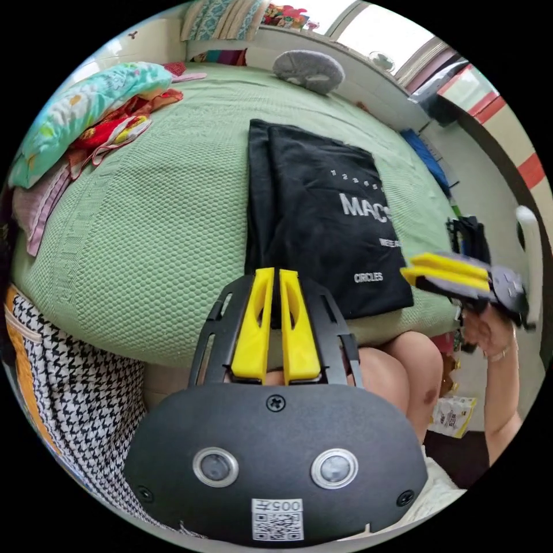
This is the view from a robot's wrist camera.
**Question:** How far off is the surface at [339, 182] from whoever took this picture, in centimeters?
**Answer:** about 23 centimeters

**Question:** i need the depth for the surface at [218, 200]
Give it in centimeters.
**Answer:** about 19 centimeters

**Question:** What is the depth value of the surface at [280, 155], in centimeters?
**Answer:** about 21 centimeters

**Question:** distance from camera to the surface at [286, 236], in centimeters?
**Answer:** about 19 centimeters

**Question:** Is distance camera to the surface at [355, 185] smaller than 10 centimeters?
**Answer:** nope

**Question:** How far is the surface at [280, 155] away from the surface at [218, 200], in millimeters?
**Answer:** about 119 millimeters

